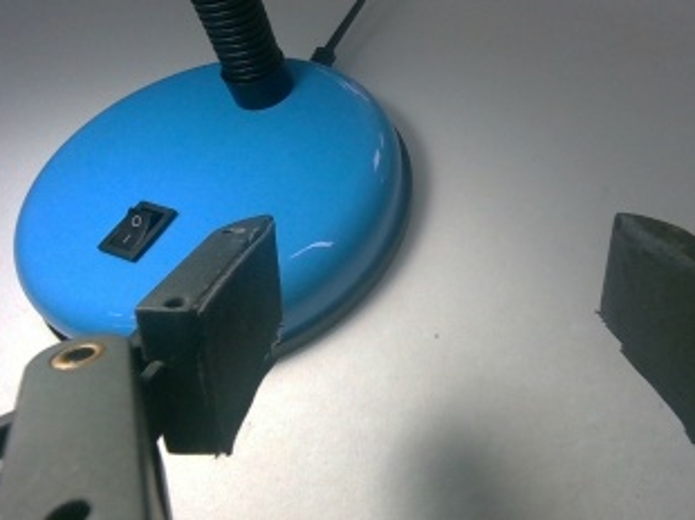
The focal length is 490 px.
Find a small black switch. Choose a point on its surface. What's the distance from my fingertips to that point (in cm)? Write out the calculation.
Where the fingertips would meet: pixel (445, 279), depth: about 11.2 cm
Small black switch: pixel (149, 218), depth: about 15.5 cm
Ahead = object depth - fingertip depth = 15.5 - 11.2 = 4.3 cm
Right of the fingertips: about -9.2 cm
Down from the fingertips: about -1.7 cm
Straight-line distance = sqrt(ahead^2 + right^2 + down^2) = sqrt(4.3^2 + (-9.2)^2 + (-1.7)^2) = 10.3 cm
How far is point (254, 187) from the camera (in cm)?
16.3
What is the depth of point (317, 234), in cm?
15.1
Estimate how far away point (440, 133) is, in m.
0.206
